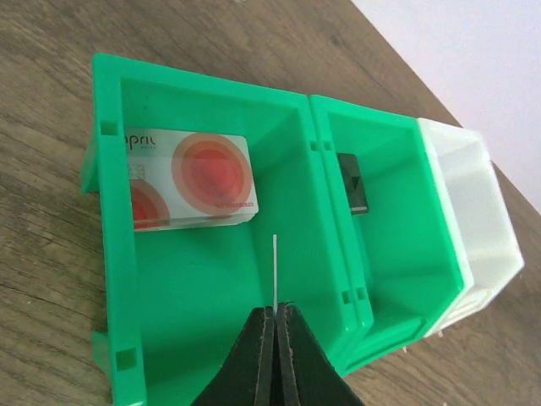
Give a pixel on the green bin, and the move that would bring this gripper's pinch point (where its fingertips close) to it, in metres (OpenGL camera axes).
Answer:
(194,296), offset (-0.051, -0.023, -0.117)

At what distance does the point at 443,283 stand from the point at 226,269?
16.6cm

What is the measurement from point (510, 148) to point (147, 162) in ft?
1.830

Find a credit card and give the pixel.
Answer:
[275, 264]

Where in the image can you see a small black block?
(354, 182)

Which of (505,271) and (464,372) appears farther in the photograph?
(464,372)

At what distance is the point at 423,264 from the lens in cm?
26.6

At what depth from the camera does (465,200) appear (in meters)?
0.352

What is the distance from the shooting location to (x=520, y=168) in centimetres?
53.8

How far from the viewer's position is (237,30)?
0.979 ft

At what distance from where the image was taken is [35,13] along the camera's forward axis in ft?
0.675

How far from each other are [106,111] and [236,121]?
0.083 m

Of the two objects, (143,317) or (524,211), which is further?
(524,211)

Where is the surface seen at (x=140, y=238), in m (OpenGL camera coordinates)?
(-0.082, -0.020, -0.203)

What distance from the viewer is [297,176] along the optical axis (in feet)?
0.663

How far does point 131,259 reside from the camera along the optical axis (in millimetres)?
127

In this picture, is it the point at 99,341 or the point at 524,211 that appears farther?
the point at 524,211

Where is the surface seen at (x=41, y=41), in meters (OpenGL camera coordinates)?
(-0.144, 0.102, -0.203)

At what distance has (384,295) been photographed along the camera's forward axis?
0.296 m

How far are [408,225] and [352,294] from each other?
0.395 ft
